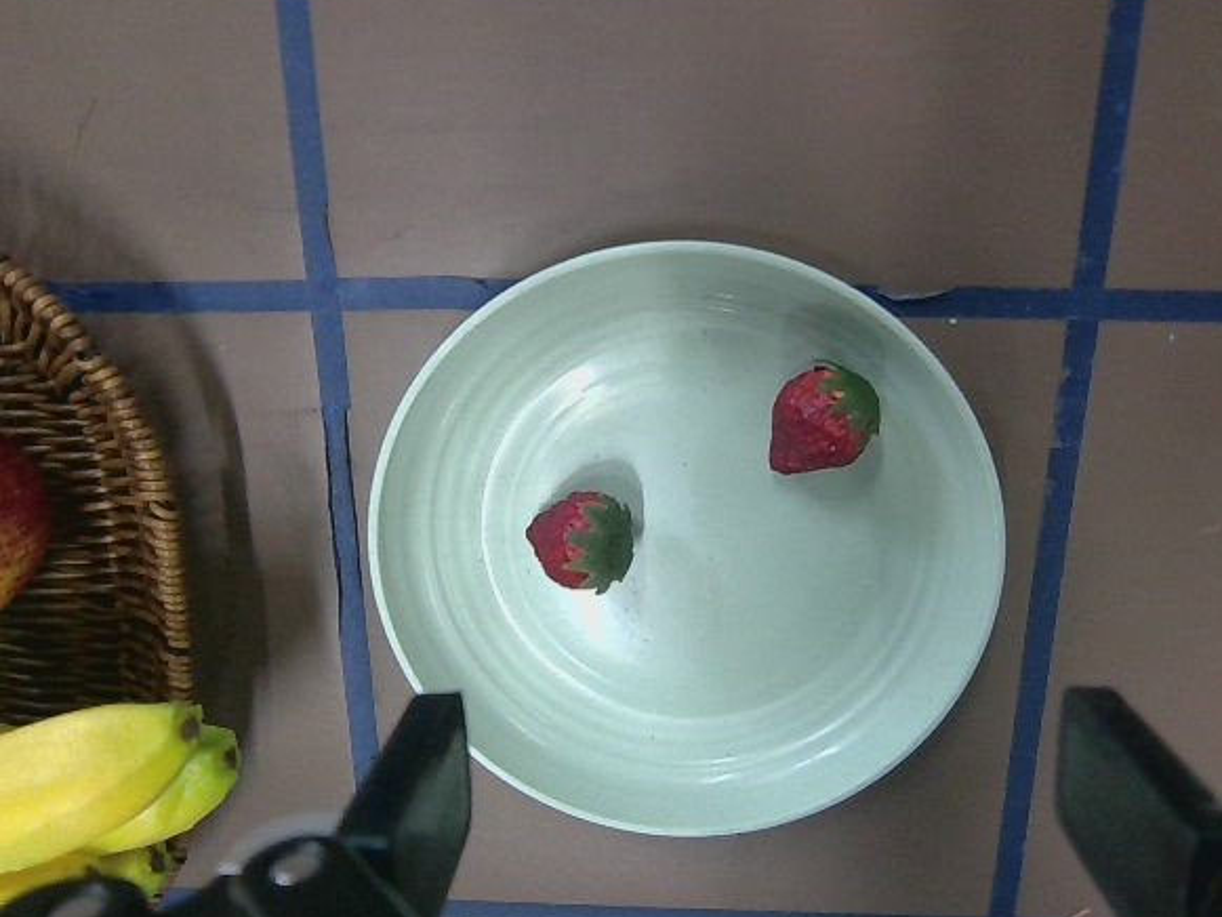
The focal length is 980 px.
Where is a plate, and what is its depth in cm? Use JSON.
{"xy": [884, 684], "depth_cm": 32.9}
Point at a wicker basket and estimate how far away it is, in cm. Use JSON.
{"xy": [104, 518], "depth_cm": 32.4}
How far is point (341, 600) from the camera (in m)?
0.341
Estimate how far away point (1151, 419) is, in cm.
31.3
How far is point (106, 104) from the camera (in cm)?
29.4
